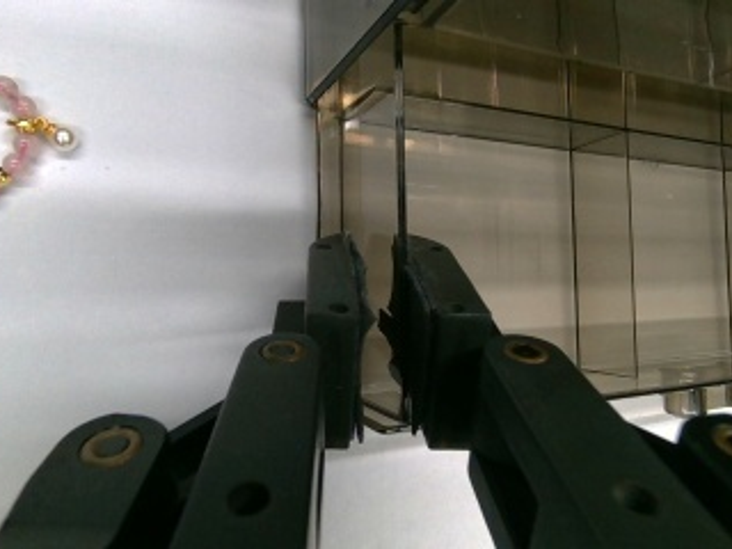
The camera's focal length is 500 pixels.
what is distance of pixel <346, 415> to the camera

approximately 76 mm

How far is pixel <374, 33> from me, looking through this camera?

approximately 84 mm

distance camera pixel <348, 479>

approximately 115 mm

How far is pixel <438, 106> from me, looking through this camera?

approximately 130 mm

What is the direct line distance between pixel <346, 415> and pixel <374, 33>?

approximately 63 mm

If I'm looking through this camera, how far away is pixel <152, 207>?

approximately 101 mm

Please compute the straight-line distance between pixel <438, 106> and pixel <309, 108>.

approximately 35 mm

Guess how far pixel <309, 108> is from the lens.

approximately 117 mm

